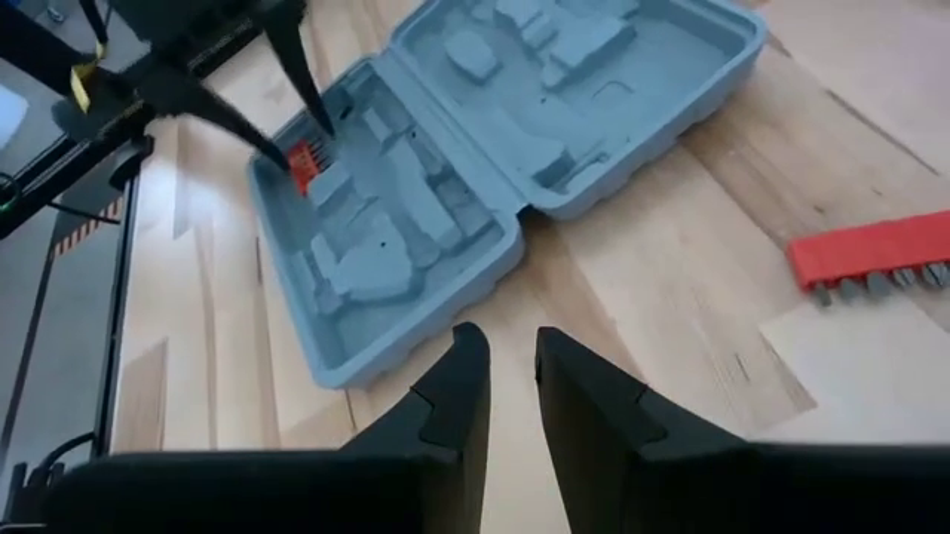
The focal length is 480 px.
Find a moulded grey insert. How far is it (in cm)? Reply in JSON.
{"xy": [523, 97], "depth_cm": 27.0}
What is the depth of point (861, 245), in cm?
16.4
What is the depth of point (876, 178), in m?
0.177
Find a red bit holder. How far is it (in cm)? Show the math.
Location: (879, 252)
Opposite edges: (867, 226), (878, 294)
Span in pixels = sqrt((878 - 867)^2 + (294 - 226)^2) = 69 px
Real span ≈ 2.4 cm
Depth = focal length * real span / span in pixels = 480 * 2.4 / 69 = 16.7 cm
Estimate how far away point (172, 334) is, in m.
0.330
